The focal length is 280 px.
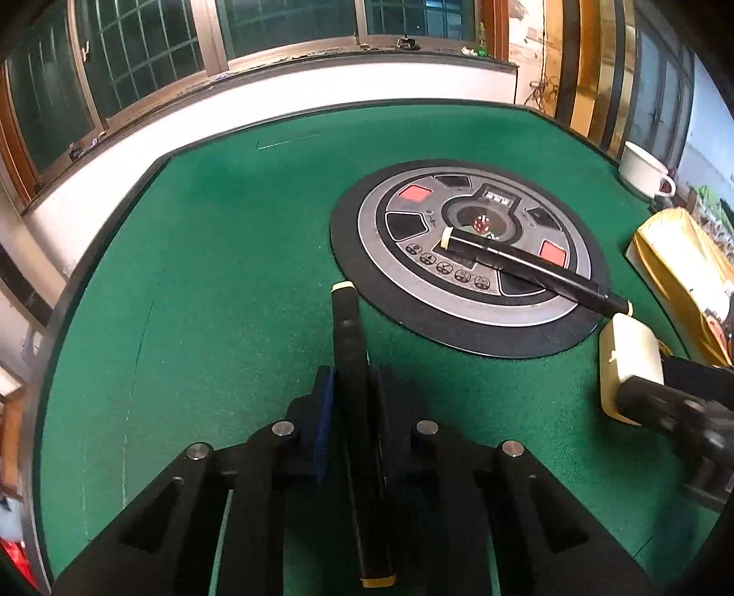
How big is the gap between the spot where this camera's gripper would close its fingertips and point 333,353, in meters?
0.016

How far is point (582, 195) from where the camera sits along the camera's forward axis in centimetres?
22.4

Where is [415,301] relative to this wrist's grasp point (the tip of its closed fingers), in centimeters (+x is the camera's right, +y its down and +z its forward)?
(3.5, -3.5, 2.3)

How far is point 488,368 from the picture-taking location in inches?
4.94

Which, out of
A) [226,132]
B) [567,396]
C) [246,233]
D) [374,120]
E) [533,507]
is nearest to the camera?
[533,507]

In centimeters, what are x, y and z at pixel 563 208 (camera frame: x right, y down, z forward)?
(20.1, -8.9, 20.5)

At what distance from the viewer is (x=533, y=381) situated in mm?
117

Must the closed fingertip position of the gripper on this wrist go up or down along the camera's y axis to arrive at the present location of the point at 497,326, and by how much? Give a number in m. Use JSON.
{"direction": "up", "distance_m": 0.021}

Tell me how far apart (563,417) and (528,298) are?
7.4 cm

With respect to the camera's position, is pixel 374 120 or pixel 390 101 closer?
pixel 374 120

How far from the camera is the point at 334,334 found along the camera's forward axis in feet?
0.448

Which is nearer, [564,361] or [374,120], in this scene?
[564,361]

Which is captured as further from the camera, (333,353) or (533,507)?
(333,353)

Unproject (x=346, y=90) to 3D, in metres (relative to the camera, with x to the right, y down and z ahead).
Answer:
(-0.028, -0.857, 0.918)

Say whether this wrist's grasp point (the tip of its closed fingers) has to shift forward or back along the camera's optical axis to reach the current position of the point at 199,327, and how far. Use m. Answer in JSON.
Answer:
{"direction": "forward", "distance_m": 0.027}

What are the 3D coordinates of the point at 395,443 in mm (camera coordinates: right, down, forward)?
(12, 40, 72)

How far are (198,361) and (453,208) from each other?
208 mm

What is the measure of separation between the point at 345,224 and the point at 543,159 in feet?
0.984

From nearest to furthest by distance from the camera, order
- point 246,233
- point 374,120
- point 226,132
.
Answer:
point 246,233
point 374,120
point 226,132

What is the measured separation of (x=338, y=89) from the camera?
911 millimetres

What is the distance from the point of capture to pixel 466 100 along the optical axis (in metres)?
0.482

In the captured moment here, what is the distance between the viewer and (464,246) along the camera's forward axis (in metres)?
0.162

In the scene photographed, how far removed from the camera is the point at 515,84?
0.949m

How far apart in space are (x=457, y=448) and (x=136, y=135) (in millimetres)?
1389

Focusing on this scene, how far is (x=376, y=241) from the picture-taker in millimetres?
187

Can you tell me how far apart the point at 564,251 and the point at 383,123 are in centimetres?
32.4

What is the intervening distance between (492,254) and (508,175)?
156mm
